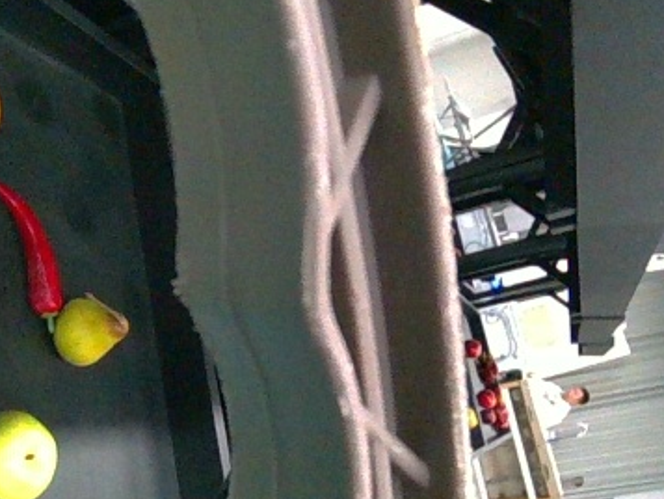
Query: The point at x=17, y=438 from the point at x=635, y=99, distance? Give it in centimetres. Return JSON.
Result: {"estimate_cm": 51.8}
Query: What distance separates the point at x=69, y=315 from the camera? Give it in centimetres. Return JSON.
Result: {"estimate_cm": 73.9}
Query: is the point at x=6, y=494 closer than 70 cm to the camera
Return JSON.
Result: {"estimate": true}
